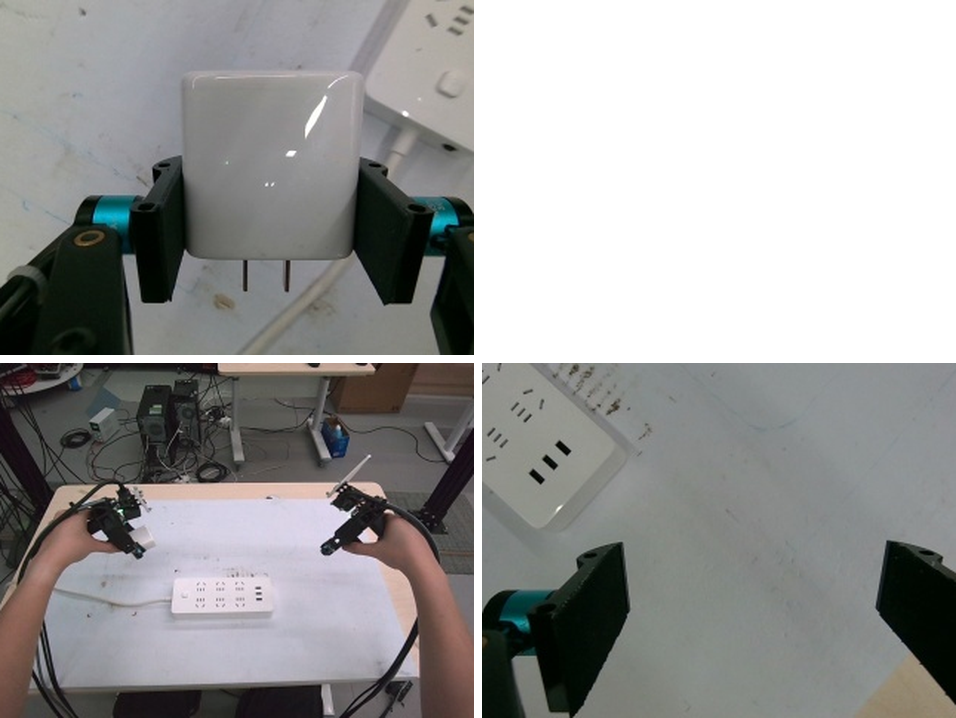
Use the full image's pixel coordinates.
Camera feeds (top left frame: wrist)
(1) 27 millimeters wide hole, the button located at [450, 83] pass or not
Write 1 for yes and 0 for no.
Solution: 1
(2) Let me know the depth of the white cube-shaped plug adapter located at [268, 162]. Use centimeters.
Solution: 8.8
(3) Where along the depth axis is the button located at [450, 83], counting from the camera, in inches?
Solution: 7.0
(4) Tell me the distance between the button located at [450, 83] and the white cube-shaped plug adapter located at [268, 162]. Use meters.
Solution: 0.152
